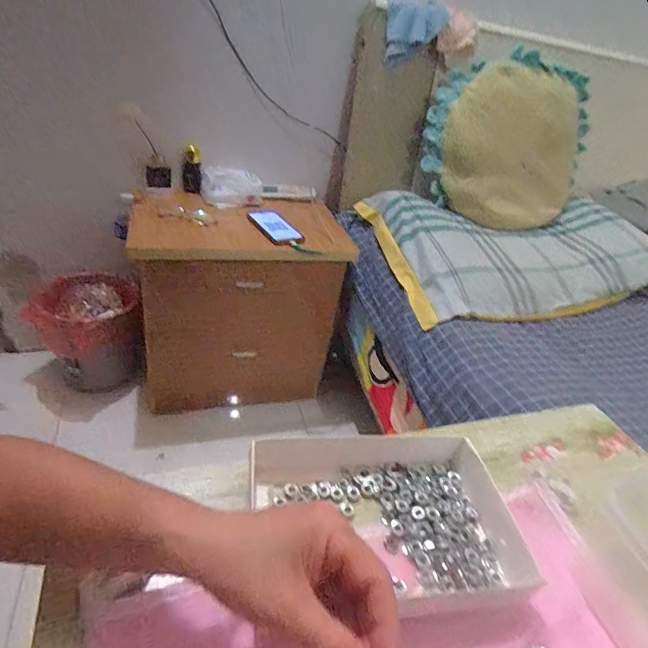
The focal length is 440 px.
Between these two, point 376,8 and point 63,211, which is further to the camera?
point 376,8

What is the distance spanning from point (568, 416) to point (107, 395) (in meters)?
0.85

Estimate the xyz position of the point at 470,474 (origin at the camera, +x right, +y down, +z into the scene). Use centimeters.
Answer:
(13.6, 13.9, 40.5)

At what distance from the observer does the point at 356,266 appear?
95.0 cm

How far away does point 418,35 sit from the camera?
4.375 ft

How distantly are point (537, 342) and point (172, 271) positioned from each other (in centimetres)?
71.0

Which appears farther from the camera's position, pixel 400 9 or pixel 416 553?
pixel 400 9

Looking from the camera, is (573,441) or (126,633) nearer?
(126,633)

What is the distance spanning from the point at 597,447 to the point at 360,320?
1.626ft

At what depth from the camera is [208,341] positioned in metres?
0.96

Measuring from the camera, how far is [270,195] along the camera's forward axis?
3.558 ft

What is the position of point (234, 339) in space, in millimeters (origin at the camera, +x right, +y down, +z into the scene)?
(-199, 35, 971)

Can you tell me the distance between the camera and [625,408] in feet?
2.35

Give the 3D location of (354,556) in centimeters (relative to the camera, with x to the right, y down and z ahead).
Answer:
(1.6, 12.2, 22.8)

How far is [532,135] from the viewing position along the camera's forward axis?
3.533 ft

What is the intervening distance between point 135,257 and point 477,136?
32.54 inches

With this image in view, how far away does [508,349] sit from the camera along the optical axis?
77.0 cm

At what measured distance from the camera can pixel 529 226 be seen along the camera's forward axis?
1.09 m

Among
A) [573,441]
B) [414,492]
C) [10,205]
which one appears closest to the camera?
[414,492]

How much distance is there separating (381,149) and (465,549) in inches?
57.35

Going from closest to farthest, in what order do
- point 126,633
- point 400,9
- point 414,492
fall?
point 126,633 < point 414,492 < point 400,9

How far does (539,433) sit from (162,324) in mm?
723

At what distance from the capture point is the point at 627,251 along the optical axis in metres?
1.09
